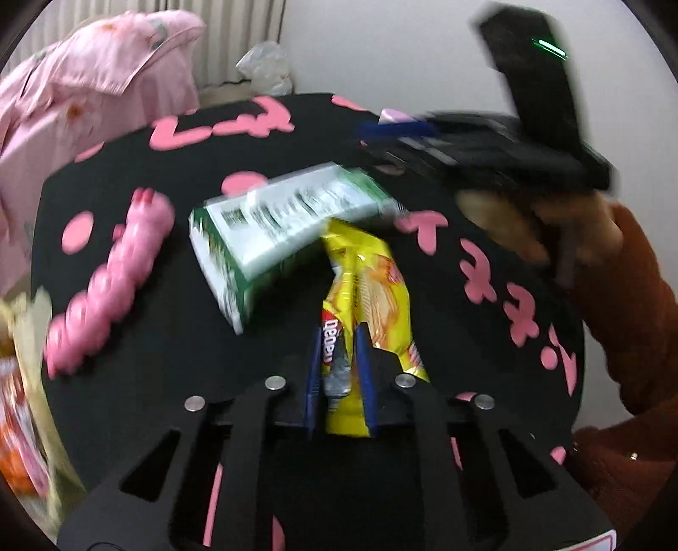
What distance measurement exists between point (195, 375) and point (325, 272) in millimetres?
106

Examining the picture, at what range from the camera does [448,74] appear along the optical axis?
0.561 metres

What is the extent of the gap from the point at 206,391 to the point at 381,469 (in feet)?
0.339

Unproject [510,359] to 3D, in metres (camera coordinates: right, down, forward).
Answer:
(0.146, 0.075, 0.172)

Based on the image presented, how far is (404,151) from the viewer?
0.419ft

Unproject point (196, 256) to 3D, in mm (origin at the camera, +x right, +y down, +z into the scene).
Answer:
(-94, -10, 159)

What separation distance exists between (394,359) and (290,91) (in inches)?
71.97

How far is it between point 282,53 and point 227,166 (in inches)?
65.18

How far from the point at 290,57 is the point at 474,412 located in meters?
1.998

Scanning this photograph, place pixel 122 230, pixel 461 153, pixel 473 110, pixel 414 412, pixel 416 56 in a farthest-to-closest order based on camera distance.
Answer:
pixel 416 56
pixel 473 110
pixel 122 230
pixel 461 153
pixel 414 412

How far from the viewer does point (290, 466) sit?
102 millimetres

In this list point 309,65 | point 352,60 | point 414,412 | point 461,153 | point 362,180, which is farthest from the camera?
point 309,65

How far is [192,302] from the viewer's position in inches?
5.50

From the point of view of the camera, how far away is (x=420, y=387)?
0.247ft

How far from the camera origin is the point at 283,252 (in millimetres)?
146

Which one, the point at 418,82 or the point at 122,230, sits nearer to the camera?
the point at 122,230

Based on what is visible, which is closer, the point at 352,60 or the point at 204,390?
the point at 204,390

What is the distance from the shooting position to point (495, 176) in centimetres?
9.7

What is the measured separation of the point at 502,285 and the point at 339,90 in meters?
1.237

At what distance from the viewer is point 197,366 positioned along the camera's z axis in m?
0.120

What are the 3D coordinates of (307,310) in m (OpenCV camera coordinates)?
(-0.017, 0.024, 0.158)

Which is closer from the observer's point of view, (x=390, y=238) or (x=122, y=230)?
(x=122, y=230)

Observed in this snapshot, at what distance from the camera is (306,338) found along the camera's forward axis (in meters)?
0.148
